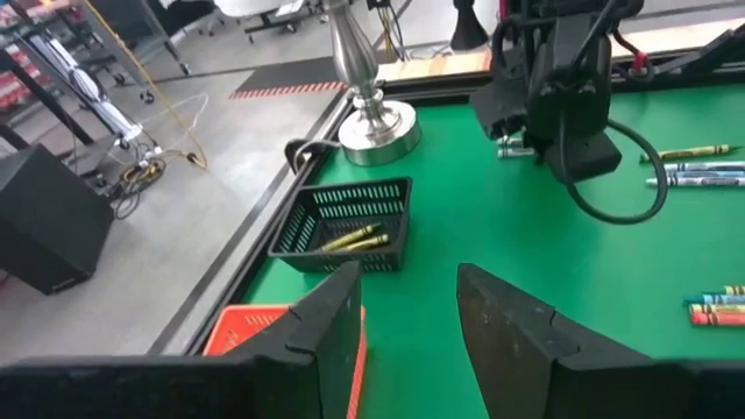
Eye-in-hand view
(1) Seen from the wrist camera, if the arm fetches the blue crayon near column 710, row 298 and brings it back to the gripper's starting point, is the trip back a move to the left? Answer in JSON.
Solution: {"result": "yes"}
(2) If the right side of the image is trimmed away right up to the gripper, is the blue crayon near column 710, row 298 removed? Answer in JSON.
Solution: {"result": "yes"}
(3) If someone accidentally deleted half the image and the part of the orange tray near column 245, row 320 survived, which half went, right or left? Answer in JSON.
Solution: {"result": "right"}
(4) If you faced the camera, which of your ears, left or right, would be nearer to the orange tray near column 245, row 320? Answer in JSON.
Solution: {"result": "right"}
